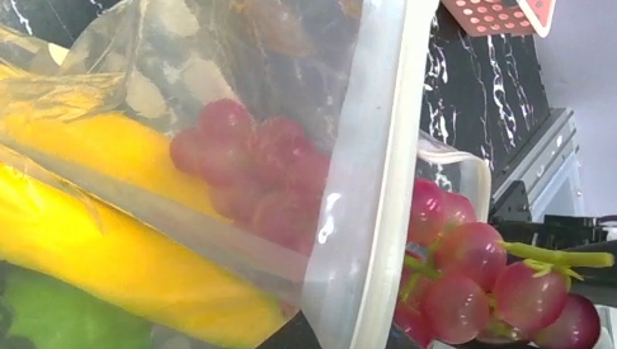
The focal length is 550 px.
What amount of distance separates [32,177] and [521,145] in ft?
2.00

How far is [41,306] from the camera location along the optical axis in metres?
0.23

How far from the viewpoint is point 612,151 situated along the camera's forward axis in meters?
0.76

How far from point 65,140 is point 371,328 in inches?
5.35

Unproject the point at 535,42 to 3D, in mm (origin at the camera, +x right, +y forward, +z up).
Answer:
(318, 758, 185)

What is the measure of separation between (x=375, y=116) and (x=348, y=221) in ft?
0.07

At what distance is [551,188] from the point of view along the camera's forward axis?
74.1 centimetres

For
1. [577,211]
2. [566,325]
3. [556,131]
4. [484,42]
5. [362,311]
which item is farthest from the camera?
[577,211]

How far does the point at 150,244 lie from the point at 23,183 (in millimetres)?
51

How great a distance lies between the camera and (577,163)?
805 mm

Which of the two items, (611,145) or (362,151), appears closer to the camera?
(362,151)

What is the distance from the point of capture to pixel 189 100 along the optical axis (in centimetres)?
16.8

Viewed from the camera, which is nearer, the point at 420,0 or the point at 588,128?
the point at 420,0

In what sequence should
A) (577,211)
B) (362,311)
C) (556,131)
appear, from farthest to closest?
(577,211) > (556,131) > (362,311)

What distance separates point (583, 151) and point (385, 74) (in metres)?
0.80

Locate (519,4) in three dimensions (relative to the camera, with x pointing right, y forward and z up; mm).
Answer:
(187, 481, 150)

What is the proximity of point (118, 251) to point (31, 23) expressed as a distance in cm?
16.3

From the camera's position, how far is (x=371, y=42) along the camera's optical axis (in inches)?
4.12

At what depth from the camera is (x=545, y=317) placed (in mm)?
135

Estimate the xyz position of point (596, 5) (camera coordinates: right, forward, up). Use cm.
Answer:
(36.4, 67.9, 21.4)

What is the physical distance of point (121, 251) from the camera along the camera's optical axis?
18.1cm

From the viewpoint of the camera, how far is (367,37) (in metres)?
0.11
